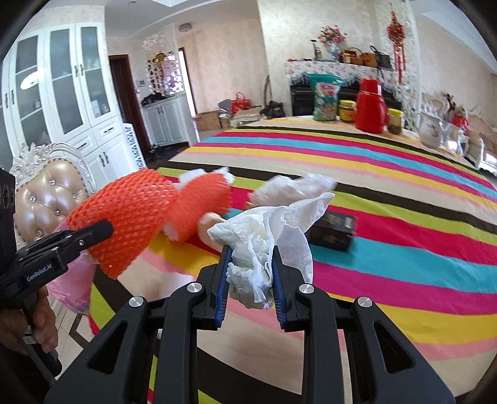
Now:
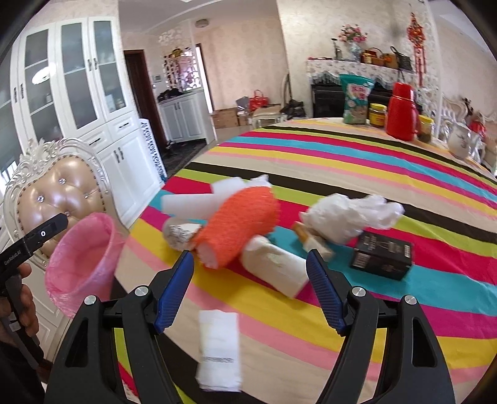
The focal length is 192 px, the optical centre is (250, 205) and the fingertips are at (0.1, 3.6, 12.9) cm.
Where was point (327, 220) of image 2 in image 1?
[270, 197]
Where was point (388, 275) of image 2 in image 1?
[333, 246]
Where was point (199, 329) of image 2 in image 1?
[159, 288]
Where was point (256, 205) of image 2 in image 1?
[208, 187]
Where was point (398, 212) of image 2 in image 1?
[328, 185]
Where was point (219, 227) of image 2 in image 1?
[177, 207]
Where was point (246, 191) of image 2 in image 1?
[202, 177]
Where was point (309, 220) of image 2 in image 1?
[256, 199]
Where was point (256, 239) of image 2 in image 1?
[208, 214]
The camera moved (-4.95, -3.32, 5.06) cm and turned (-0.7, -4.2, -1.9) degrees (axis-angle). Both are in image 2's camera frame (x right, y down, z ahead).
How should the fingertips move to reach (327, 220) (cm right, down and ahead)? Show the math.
Same point in image 1: (270, 197)
Lens distortion: too large to triangulate
Depth by eye: about 23.1 cm
Right of the camera: about 9.9 cm
Down from the camera: about 1.9 cm
Offset = (right, down, depth) - fingertips = (9.9, 1.9, 23.1) - (0.1, 3.6, 12.9) = (9.8, -1.7, 10.2) cm
Would closing now pinch that exact spot? no
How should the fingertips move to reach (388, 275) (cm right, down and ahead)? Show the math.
Same point in image 1: (333, 246)
Lens distortion: too large to triangulate
Depth by eye: about 19.2 cm
Right of the camera: about 18.3 cm
Down from the camera: about 9.2 cm
Offset = (right, down, depth) - fingertips = (18.3, 9.2, 19.2) - (0.1, 3.6, 12.9) = (18.2, 5.6, 6.3) cm
Would closing now pinch that exact spot? no
